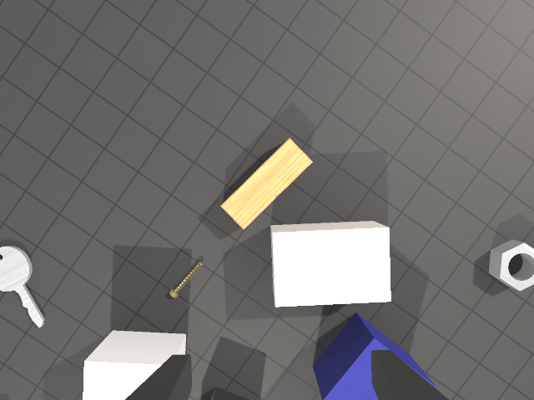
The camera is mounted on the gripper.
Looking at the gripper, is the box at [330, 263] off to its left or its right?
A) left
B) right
B)
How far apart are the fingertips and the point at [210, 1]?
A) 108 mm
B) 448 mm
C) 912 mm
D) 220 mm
D)
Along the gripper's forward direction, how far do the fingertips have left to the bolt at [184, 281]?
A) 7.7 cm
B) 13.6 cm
B)
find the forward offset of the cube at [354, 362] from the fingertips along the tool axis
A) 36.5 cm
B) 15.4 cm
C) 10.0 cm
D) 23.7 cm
C)
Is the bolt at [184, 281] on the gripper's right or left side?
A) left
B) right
A)
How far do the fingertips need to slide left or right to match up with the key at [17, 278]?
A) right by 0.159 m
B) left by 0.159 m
B)
